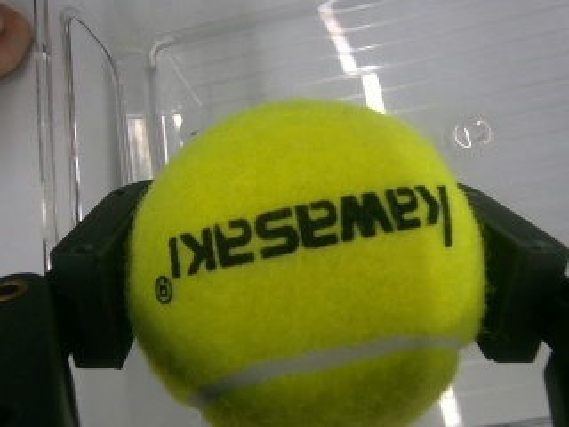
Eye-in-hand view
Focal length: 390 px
Checking the surface at (368, 20) against the ball at (304, 267), the one with less depth is the ball at (304, 267).
Of the surface at (425, 61) and the surface at (184, 241), the more distant from the viewpoint is the surface at (425, 61).
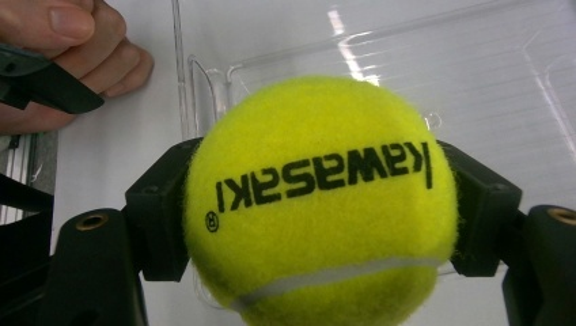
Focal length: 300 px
Checking the tray at (381, 48) against the ball at (319, 204), the one with less depth is the ball.
Of the surface at (112, 23) and the surface at (266, 203), the more distant from the viewpoint is the surface at (112, 23).
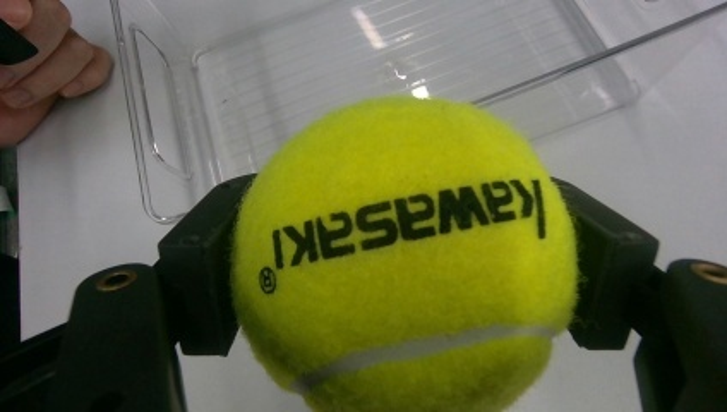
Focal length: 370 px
Checking the ball at (403, 258) against the tray at (172, 129), the one with less depth is the ball.
Of the surface at (122, 177) and the surface at (520, 198), the more distant from the viewpoint is the surface at (122, 177).
